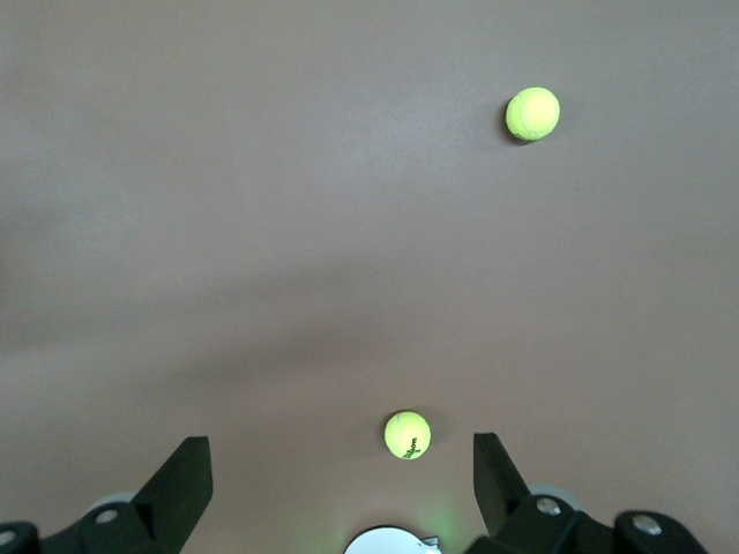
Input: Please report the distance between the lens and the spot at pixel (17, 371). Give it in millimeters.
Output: Approximately 661 millimeters.
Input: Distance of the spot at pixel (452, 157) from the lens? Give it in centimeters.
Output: Approximately 62.1 centimeters.
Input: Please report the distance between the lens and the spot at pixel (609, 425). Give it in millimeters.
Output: Approximately 703 millimeters.
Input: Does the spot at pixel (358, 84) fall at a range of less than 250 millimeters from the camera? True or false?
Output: False.
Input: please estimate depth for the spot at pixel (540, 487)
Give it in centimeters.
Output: Approximately 72.1 centimeters.
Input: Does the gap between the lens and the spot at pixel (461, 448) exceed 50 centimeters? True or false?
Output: True.
